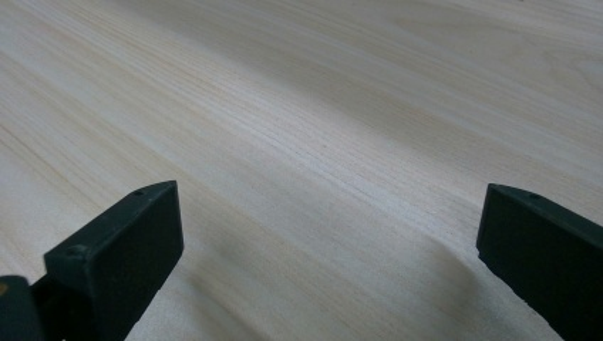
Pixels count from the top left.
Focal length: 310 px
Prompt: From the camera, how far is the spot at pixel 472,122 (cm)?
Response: 13.2

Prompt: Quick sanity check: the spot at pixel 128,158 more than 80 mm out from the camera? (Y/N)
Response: Y

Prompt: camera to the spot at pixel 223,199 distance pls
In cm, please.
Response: 11.5

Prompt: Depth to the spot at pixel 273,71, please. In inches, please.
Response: 5.9

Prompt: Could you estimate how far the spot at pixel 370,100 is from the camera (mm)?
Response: 140

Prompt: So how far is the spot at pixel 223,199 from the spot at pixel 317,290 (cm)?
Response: 4.7

